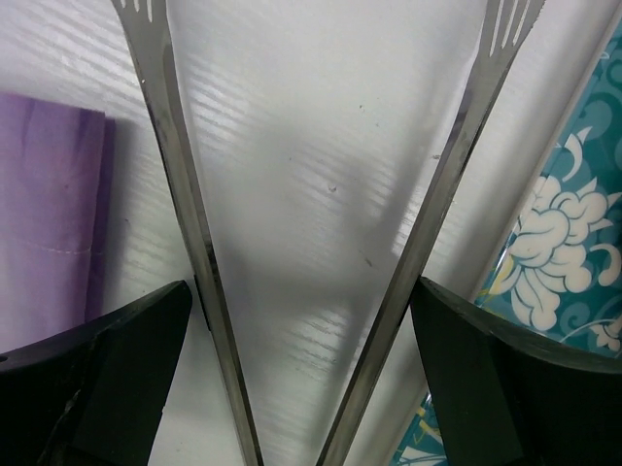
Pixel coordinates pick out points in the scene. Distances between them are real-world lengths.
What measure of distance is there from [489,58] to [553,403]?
0.401 feet

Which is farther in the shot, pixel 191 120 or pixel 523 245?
pixel 523 245

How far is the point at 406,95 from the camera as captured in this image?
5.45 inches

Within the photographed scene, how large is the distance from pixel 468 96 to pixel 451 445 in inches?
4.61

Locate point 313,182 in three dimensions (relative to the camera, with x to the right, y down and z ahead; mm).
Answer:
(0, -20, 142)

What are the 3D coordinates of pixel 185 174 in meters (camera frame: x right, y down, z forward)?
(-0.045, -0.022, 0.136)

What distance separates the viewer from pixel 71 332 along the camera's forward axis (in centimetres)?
9.4

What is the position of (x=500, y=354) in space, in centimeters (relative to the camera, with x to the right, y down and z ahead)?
(3.9, 2.5, 8.0)

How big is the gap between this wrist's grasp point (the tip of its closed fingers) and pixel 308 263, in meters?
0.009

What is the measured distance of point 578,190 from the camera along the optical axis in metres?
0.151

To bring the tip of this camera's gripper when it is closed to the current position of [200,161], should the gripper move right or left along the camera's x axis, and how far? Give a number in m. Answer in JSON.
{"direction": "left", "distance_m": 0.035}

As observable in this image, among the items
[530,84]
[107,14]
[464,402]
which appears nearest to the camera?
[464,402]

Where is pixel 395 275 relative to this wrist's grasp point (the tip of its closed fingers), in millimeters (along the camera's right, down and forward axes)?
(38, -3, 6)

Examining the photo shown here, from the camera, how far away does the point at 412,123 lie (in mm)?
141

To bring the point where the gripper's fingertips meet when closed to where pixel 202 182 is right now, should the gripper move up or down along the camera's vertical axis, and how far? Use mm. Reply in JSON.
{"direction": "up", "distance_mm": 39}

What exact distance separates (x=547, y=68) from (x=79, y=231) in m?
0.174

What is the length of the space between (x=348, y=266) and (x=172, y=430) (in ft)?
0.337

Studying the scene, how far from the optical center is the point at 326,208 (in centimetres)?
14.5

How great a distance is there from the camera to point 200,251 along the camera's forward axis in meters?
0.144

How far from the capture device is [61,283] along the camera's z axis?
0.125 meters

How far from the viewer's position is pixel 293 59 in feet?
0.430

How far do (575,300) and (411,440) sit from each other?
9.5cm

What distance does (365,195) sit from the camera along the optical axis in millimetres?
146

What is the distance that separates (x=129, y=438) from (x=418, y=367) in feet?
0.381

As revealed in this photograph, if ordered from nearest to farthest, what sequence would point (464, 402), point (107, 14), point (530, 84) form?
point (464, 402) < point (107, 14) < point (530, 84)

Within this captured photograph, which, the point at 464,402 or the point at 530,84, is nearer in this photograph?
the point at 464,402

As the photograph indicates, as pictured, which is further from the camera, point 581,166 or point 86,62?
point 581,166
